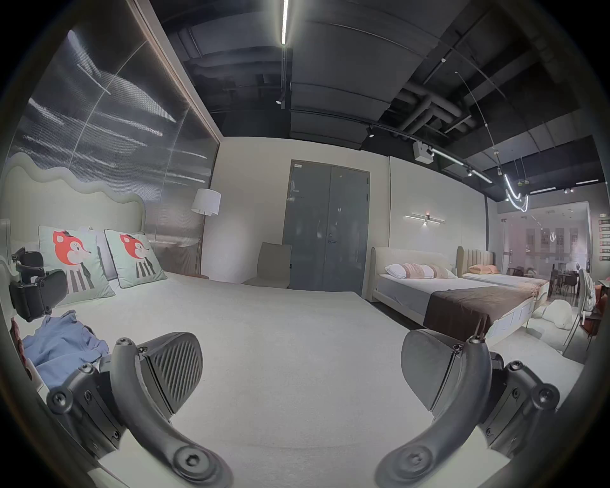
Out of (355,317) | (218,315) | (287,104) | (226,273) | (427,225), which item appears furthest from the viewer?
(427,225)

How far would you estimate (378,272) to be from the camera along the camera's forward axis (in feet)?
9.159

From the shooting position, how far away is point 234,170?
2809 mm

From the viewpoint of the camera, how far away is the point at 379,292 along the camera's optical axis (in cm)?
261.4

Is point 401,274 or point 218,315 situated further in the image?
point 401,274

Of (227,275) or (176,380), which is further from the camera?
(227,275)

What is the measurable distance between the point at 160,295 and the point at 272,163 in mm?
2728

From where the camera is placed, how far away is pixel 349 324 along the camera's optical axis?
2.455 feet

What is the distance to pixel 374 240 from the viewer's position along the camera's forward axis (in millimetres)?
3055

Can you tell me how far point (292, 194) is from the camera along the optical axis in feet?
9.557

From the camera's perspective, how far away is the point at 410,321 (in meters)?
1.820

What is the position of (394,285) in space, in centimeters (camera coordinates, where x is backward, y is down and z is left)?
(-223.4, 55.6, -121.8)

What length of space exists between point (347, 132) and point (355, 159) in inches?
23.73

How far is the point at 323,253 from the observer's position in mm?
2964

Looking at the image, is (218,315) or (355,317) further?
(355,317)

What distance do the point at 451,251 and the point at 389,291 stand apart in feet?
7.701

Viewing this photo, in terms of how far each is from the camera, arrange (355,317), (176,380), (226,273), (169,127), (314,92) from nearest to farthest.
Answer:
(176,380)
(355,317)
(169,127)
(314,92)
(226,273)

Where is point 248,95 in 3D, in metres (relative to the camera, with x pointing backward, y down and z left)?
(-2.670, -2.988, 1.121)

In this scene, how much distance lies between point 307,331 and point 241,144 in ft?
10.787

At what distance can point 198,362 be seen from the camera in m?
0.138

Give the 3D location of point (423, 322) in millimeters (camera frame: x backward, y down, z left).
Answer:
(-1468, 788, -1207)

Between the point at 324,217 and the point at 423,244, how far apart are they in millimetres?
2080

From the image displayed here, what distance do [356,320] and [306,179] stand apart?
2612mm
